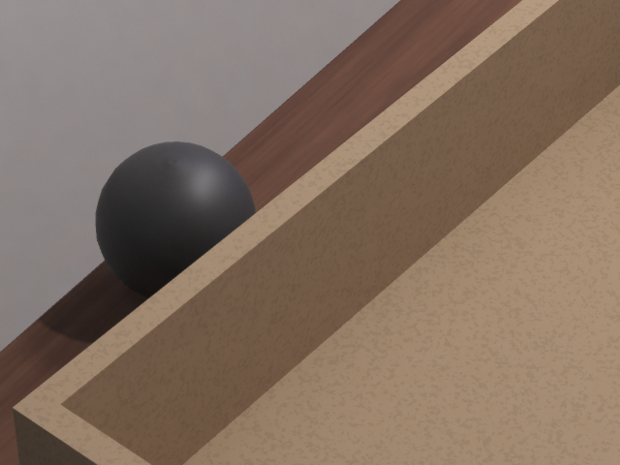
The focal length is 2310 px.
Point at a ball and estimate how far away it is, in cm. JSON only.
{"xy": [168, 212], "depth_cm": 78.8}
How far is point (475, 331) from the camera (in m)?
0.813
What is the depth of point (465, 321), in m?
0.816
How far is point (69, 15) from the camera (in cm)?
129.9
